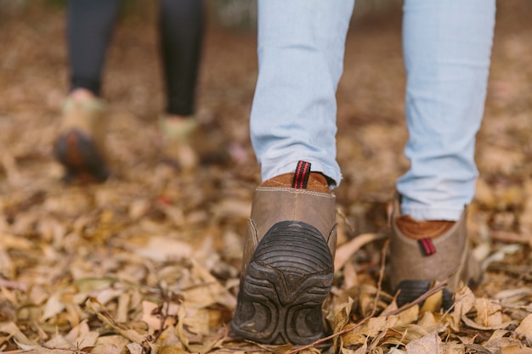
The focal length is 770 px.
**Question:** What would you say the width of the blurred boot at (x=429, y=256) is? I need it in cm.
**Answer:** 10.6

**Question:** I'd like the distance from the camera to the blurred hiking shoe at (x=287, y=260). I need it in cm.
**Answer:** 69.7

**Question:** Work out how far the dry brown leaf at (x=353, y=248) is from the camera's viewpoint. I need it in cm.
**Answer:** 93.7

